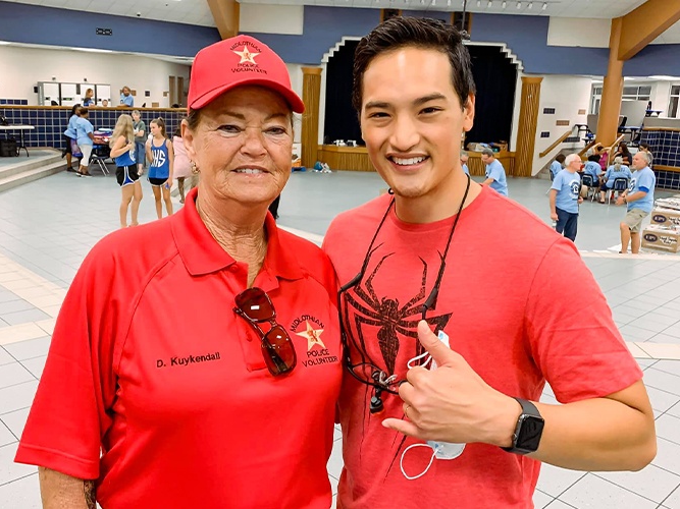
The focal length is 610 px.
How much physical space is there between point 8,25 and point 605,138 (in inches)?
662

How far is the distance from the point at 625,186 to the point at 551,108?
6.35m

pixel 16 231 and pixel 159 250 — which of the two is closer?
pixel 159 250

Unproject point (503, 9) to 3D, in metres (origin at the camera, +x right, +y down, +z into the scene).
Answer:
(4.61, -6.94, 17.39)

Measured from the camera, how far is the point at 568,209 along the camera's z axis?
8129 mm

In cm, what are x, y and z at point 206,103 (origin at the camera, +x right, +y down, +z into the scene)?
(-28, -31, 125)

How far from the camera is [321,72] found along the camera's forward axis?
59.7ft

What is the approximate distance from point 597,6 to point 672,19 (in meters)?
2.00

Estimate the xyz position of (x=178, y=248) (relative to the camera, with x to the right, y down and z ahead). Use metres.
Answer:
(-0.35, -0.01, 1.32)

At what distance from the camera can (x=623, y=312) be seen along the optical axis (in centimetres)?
599

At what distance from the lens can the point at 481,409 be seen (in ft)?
3.57

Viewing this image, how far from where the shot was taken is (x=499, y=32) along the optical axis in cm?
1825

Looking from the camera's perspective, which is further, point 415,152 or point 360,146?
point 360,146

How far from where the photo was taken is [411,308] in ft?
4.45

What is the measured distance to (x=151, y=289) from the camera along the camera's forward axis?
1256 millimetres

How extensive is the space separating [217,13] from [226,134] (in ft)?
53.8

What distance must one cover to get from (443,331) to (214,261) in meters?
0.52

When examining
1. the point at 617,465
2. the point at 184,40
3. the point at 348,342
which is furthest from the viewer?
the point at 184,40

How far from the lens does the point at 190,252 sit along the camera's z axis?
1.32 metres

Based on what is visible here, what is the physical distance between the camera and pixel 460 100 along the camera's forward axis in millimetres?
1374

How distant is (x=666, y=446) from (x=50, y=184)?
12.4 m

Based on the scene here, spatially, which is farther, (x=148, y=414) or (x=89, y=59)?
(x=89, y=59)

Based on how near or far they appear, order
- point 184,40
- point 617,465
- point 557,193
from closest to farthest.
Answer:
point 617,465 < point 557,193 < point 184,40
